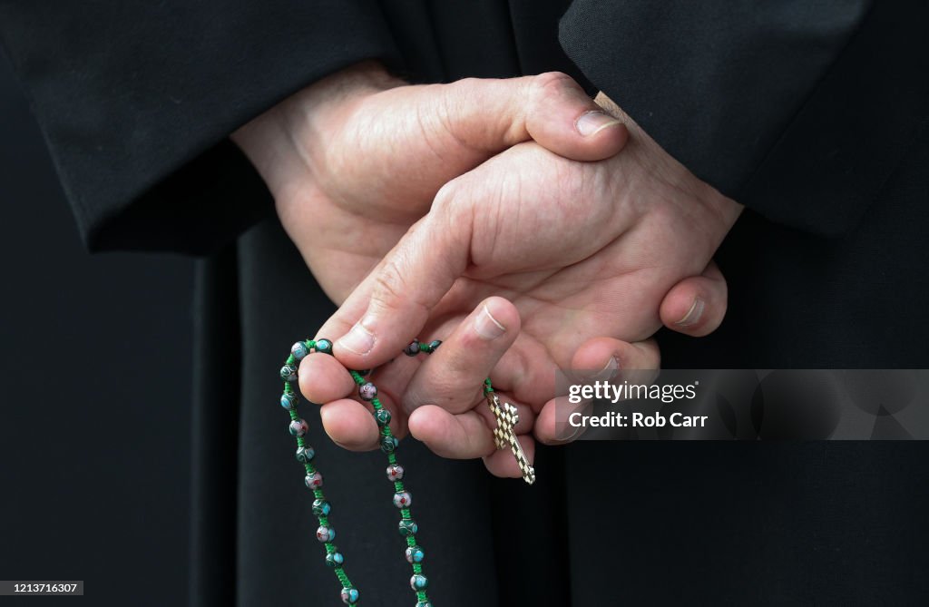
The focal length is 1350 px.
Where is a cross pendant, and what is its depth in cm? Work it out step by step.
Location: (509, 434)
Edges: (492, 392), (531, 484)
Span in pixels = √((531 − 492)² + (484 − 392)²) = 100 px
True span ≈ 3.8 cm
Distance from the camera = focal length × true span ÷ span in pixels = 1350 × 3.8 ÷ 100 = 51.3 cm
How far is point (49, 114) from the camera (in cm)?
56.2
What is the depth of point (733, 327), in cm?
53.8
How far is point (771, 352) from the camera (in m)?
0.523
